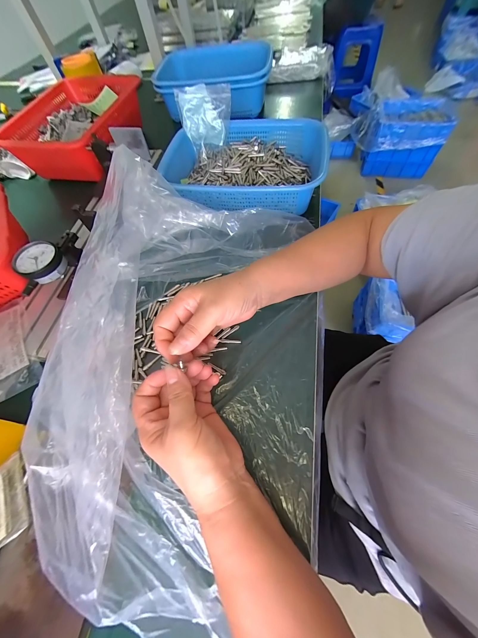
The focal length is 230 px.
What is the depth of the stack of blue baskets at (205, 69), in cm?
61.2
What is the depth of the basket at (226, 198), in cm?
42.6
